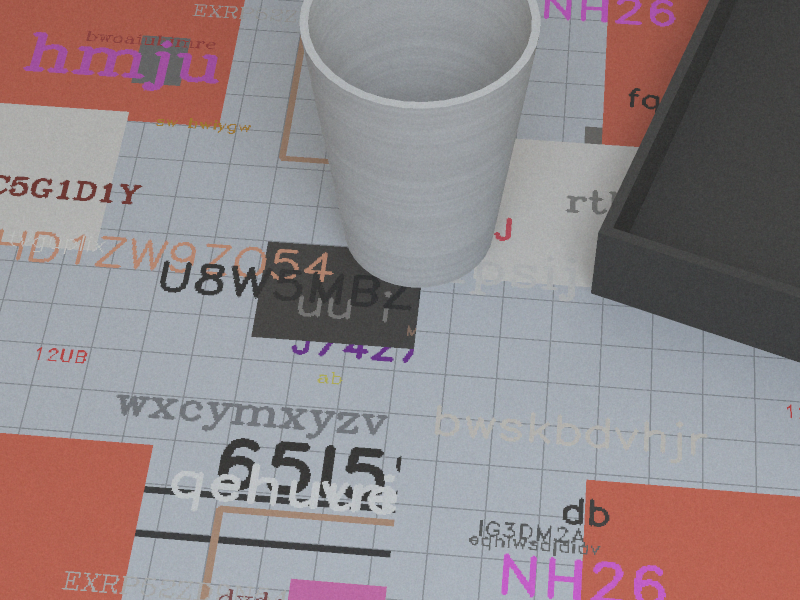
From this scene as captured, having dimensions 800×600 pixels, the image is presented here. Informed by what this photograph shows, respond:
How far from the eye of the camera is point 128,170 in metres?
0.787

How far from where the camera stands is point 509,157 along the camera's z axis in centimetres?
71.4

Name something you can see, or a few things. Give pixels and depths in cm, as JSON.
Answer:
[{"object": "cup", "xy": [419, 153], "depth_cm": 67.3}]

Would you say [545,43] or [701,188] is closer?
[701,188]

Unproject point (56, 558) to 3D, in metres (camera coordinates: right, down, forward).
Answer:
(-0.120, 0.090, 0.679)

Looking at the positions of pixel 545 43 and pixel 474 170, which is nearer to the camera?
pixel 474 170

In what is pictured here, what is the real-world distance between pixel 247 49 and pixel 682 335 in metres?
0.229

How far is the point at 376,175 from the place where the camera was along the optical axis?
2.265ft

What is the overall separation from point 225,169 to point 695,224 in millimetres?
189

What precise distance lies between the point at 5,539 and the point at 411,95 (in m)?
0.227

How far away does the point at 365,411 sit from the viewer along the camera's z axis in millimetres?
715

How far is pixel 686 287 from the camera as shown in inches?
28.40

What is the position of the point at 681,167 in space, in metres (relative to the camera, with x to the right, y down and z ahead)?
(0.113, -0.053, 0.782)

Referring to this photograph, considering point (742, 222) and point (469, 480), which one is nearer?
point (469, 480)

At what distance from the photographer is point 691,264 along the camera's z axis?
71.0 cm

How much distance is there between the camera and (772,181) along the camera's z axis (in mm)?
777

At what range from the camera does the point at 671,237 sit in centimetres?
76.0

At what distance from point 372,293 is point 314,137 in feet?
0.276
